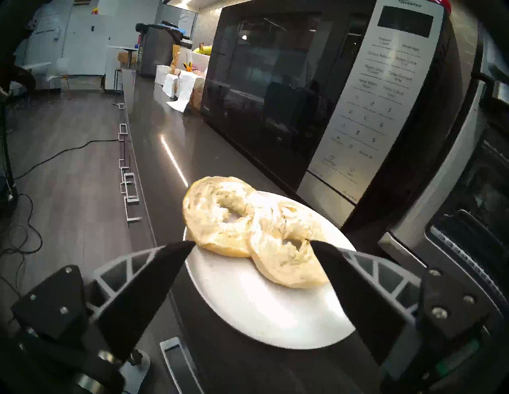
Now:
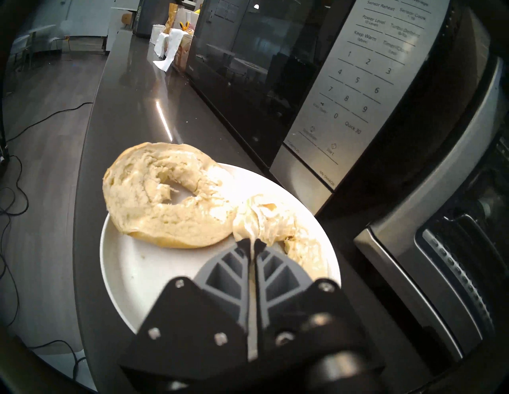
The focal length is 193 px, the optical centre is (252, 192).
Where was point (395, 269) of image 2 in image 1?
[414, 260]
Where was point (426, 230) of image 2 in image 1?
[433, 227]
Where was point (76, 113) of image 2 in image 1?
[82, 152]
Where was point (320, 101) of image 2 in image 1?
[336, 135]
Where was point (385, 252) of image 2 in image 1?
[403, 247]
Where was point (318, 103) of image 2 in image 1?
[335, 137]
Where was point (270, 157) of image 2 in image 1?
[296, 183]
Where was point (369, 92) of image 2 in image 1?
[375, 126]
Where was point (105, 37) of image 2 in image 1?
[103, 76]
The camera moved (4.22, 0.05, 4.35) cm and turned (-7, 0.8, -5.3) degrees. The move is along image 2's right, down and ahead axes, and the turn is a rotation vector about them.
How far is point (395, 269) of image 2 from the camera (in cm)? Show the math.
Match in image 1: (414, 260)
Lens distortion: too large to triangulate
Estimated depth ≈ 14.2 cm
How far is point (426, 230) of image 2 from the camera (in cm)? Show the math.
Match in image 1: (433, 227)
Lens distortion: too large to triangulate
Estimated depth ≈ 12.5 cm
